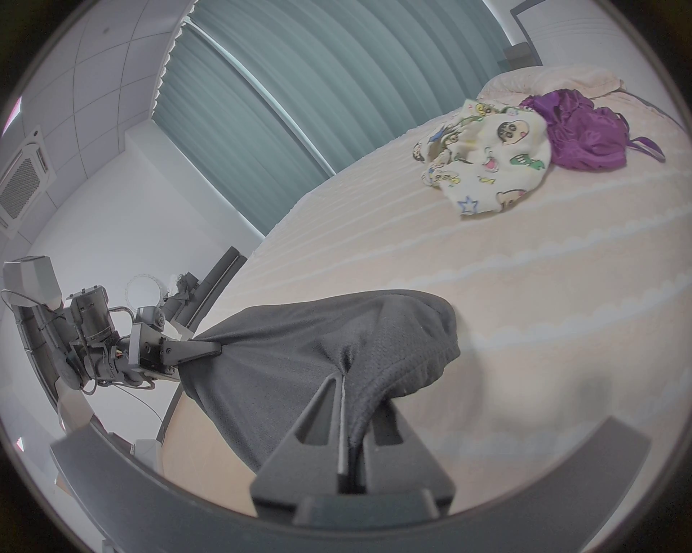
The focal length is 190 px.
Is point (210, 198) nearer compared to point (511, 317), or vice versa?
point (511, 317)

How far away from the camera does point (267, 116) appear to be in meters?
1.305

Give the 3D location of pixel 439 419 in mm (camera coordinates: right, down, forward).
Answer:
(67, 102, 105)

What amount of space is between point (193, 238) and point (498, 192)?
109.78 inches

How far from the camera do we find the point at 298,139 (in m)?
1.438

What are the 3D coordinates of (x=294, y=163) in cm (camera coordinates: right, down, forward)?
(-50.6, -112.4, 165.3)

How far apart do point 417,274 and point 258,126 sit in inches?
82.20

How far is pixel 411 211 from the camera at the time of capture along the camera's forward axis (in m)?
0.308

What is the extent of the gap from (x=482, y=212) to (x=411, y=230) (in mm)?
105

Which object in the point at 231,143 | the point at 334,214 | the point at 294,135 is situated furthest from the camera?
the point at 231,143

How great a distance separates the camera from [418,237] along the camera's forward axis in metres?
0.251

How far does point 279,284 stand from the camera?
472 millimetres

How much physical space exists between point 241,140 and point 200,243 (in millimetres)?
1353

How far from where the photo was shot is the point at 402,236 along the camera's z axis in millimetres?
276

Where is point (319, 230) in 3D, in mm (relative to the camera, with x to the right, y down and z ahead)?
(-78, -140, 555)

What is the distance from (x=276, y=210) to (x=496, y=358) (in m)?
2.492

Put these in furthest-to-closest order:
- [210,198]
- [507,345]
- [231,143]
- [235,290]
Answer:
[210,198], [231,143], [235,290], [507,345]

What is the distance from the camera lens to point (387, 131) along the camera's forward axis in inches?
47.45

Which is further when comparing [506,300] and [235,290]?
[235,290]

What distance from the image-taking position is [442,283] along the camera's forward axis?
7.15 inches

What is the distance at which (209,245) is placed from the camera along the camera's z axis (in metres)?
2.089

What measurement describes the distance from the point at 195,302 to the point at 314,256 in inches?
87.70
